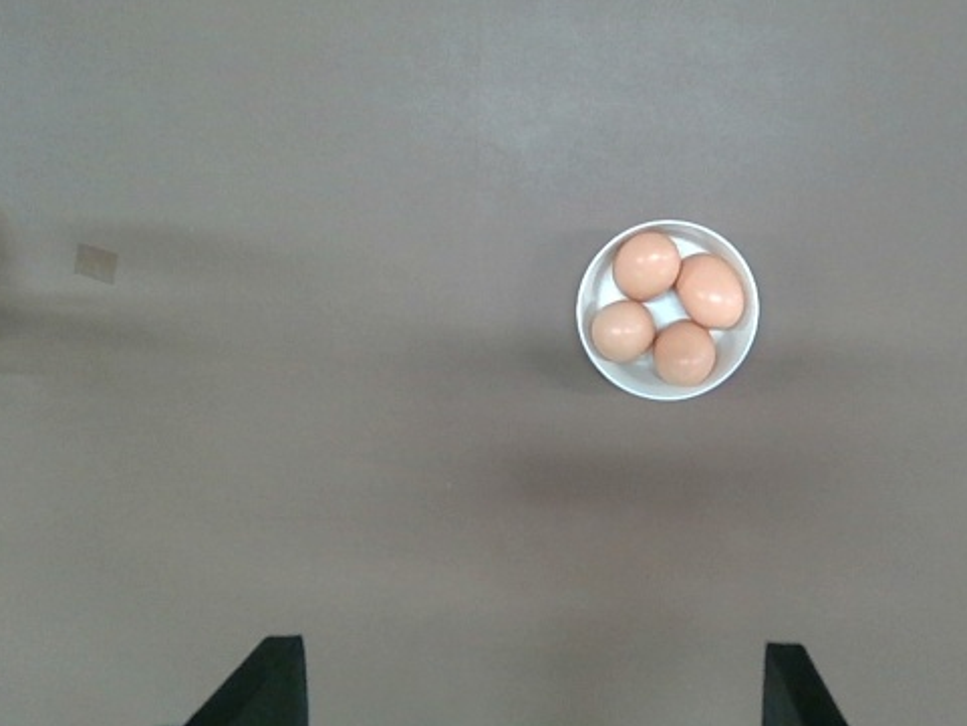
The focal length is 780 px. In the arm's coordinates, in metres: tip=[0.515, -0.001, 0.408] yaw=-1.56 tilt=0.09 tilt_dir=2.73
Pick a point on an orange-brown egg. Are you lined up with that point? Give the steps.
Orange-brown egg: at (683, 345)
Where the gripper would land: (592, 353)
Error right in the image ≈ 0.061 m
Error up in the image ≈ 0.005 m
Image right, in the arm's axes = (cos(yaw), sin(yaw)) = (cos(-1.56), sin(-1.56)) = (0.011, -1.000)
Image up, in the arm's axes = (-sin(yaw), cos(yaw)) = (1.000, 0.011)
Move = error right × image right + error up × image up = 0.061 × (0.011, -1.000) + 0.005 × (1.000, 0.011) = (0.006, -0.061) m
Goal = tip + move = (0.515, -0.001) + (0.006, -0.061) = (0.521, -0.062) m
Length of the move = √(0.006² + (-0.061)²) = 0.061 m
Lined up (within 0.02 m)? 0.061 ≥ 0.02, so no
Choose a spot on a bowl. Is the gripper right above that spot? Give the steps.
Bowl: at (694, 238)
Where the gripper would land: (592, 353)
Error right in the image ≈ 0.070 m
Error up in the image ≈ 0.075 m
Image right, in the arm's axes = (cos(yaw), sin(yaw)) = (cos(-1.56), sin(-1.56)) = (0.011, -1.000)
Image up, in the arm's axes = (-sin(yaw), cos(yaw)) = (1.000, 0.011)
Move = error right × image right + error up × image up = 0.070 × (0.011, -1.000) + 0.075 × (1.000, 0.011) = (0.076, -0.069) m
Goal = tip + move = (0.515, -0.001) + (0.076, -0.069) = (0.591, -0.070) m
Length of the move = √(0.076² + (-0.069)²) = 0.103 m
Lined up (within 0.02 m)? 0.103 ≥ 0.02, so no
